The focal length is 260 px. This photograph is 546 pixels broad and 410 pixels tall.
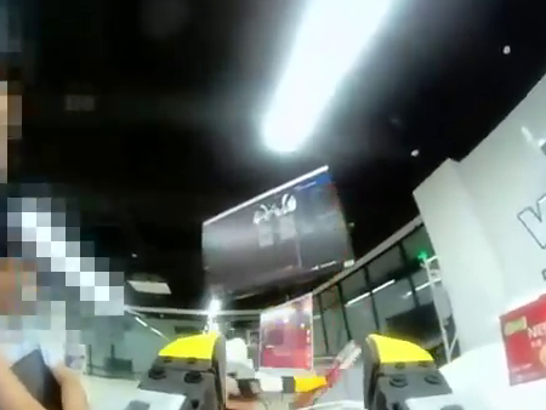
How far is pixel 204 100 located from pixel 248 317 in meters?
4.71

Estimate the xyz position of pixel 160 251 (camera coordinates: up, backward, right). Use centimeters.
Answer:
(-69.0, -360.6, -172.0)

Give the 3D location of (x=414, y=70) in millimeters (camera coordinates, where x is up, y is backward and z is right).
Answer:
(1135, -1676, 1135)

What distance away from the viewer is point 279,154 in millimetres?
2418

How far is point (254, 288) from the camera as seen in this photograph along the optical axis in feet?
2.66

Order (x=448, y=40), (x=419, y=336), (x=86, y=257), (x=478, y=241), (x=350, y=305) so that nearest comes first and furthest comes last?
(x=448, y=40)
(x=478, y=241)
(x=419, y=336)
(x=86, y=257)
(x=350, y=305)

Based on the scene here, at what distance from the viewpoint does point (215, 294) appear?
887 mm

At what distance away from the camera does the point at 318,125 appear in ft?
7.18

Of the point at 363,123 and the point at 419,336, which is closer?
the point at 363,123

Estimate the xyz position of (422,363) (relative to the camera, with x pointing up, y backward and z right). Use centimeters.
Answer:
(-5.7, -6.8, 5.3)

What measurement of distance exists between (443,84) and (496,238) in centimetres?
161.8

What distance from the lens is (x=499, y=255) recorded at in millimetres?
1759

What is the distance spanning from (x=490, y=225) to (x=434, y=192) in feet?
2.58

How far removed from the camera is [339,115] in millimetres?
2105

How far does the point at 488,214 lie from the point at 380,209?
1467mm

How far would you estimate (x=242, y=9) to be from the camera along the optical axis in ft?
4.45

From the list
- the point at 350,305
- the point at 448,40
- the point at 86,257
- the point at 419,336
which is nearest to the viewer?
the point at 448,40

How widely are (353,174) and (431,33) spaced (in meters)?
1.69

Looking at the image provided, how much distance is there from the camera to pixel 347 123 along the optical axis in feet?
7.08

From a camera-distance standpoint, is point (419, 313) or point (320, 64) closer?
point (320, 64)

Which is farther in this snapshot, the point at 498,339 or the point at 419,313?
the point at 419,313

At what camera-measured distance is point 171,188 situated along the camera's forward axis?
2.67 metres

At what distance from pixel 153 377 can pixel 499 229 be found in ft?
9.55
